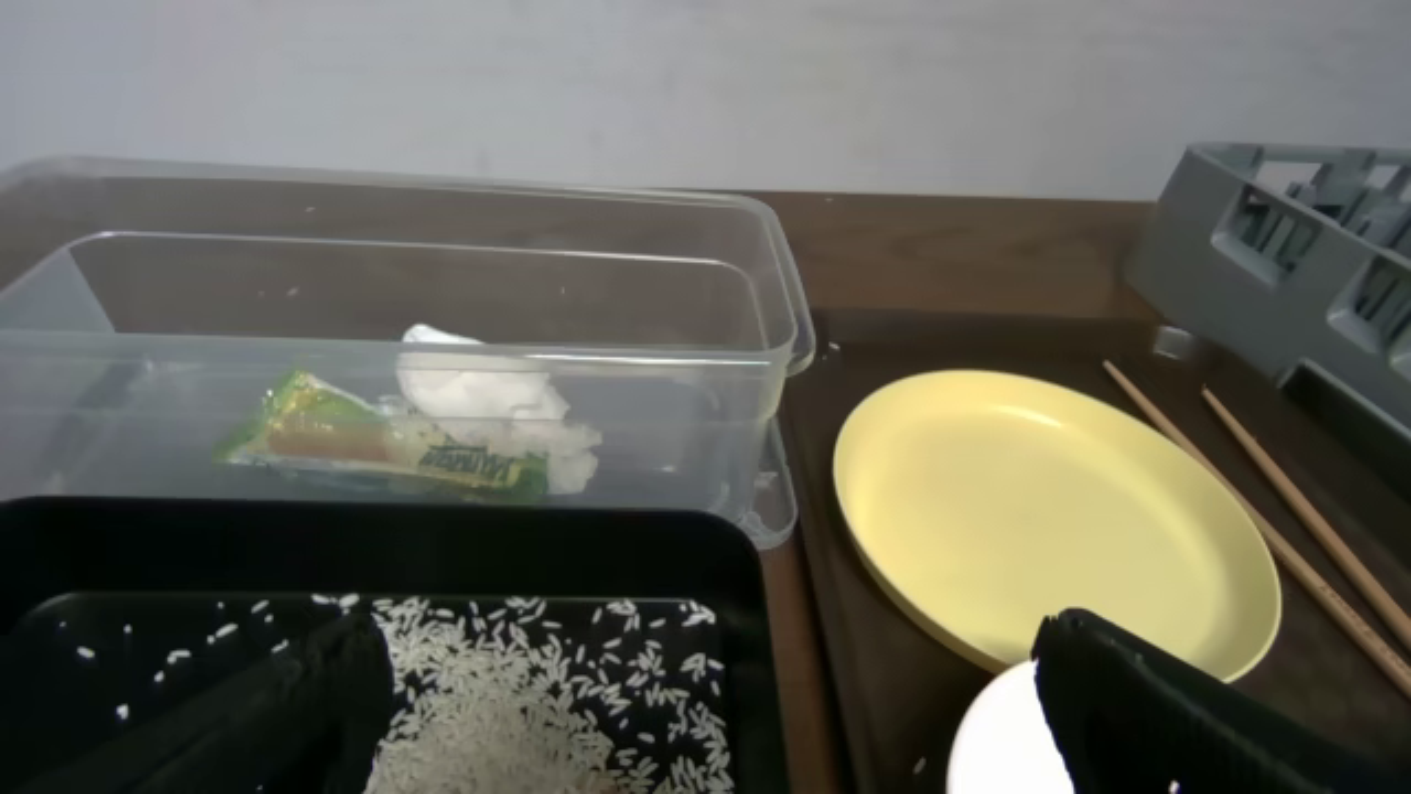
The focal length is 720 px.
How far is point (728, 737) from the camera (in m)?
0.234
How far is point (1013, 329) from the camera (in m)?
0.444
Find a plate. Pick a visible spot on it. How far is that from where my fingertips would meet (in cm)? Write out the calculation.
Where the fingertips would meet: at (703, 651), depth ≈ 9.5 cm
Plate: at (1030, 508), depth ≈ 33.0 cm
Ahead = object depth - fingertip depth = 33.0 - 9.5 = 23.5 cm
Right of the fingertips ≈ 14.9 cm
Down from the fingertips ≈ 1.7 cm
Straight-line distance = √(ahead² + right² + down²) = √(23.5² + 14.9² + 1.7²) = 27.9 cm
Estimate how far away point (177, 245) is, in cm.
31.7
